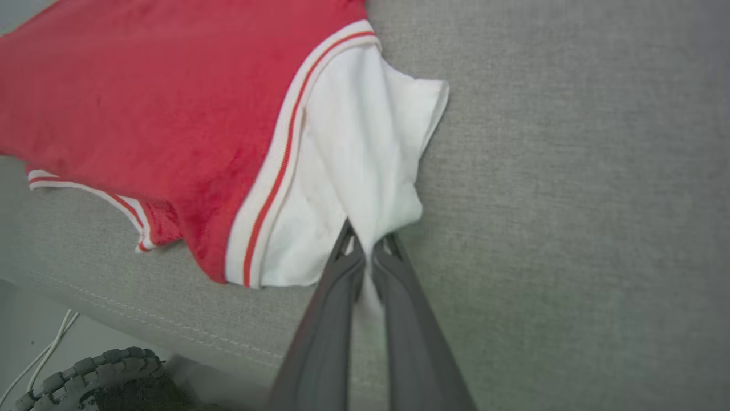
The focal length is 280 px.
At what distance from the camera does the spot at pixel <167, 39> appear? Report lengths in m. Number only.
0.191
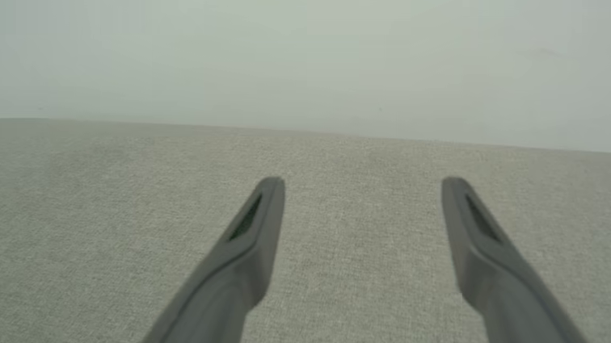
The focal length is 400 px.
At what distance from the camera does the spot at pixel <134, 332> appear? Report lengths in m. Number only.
0.255
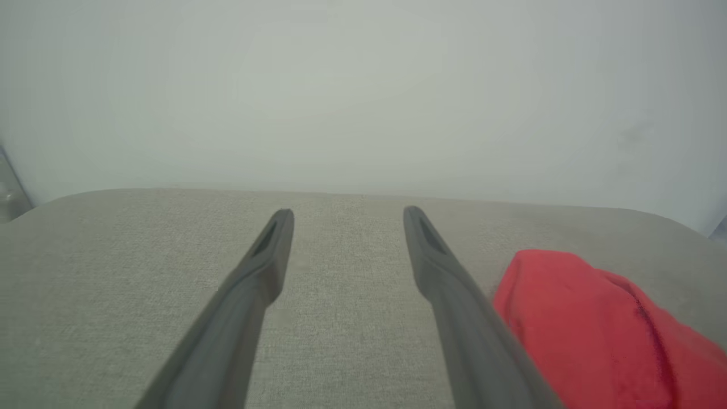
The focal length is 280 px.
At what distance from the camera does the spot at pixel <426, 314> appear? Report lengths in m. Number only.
0.244
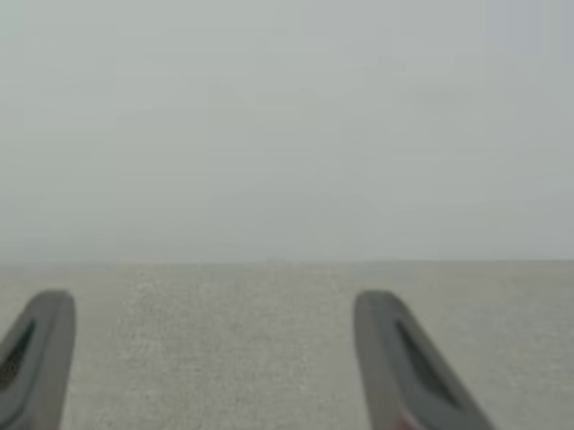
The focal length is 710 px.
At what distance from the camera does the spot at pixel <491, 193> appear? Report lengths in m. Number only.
0.650
